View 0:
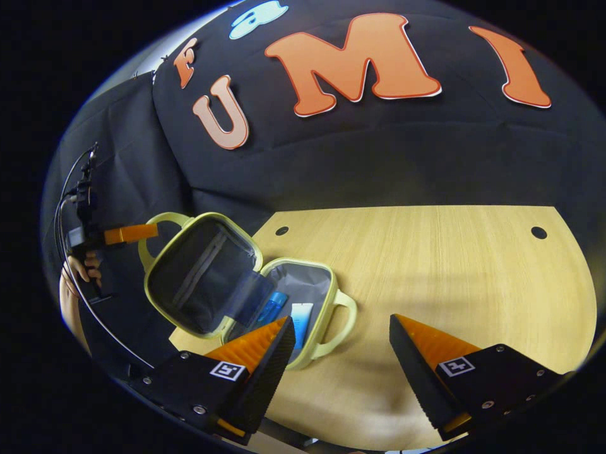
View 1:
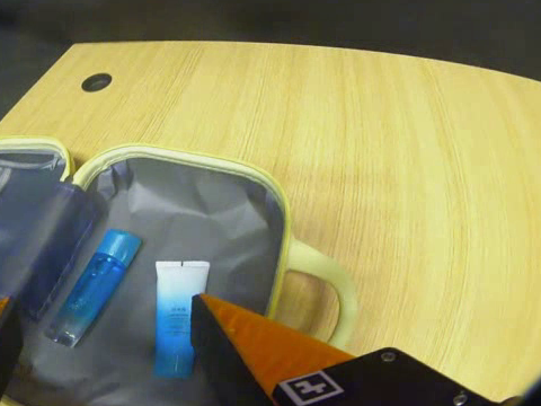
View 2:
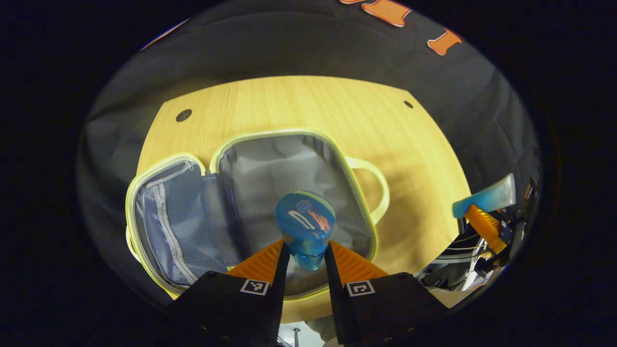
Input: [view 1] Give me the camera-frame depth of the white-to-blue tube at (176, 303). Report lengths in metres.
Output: approximately 0.320m
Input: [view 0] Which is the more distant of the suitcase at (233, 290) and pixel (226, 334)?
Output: the suitcase at (233, 290)
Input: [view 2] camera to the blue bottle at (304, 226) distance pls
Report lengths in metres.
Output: approximately 0.088m
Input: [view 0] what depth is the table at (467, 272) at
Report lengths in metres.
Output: approximately 0.322m
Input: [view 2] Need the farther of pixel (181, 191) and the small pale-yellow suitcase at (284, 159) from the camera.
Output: the small pale-yellow suitcase at (284, 159)
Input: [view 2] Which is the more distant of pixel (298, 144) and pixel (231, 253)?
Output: pixel (298, 144)
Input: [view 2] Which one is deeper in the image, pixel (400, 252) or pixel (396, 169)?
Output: pixel (396, 169)
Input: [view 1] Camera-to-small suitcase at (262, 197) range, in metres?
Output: approximately 0.342m
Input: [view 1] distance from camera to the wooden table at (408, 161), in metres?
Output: approximately 0.437m
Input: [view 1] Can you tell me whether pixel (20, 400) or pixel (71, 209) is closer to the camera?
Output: pixel (20, 400)
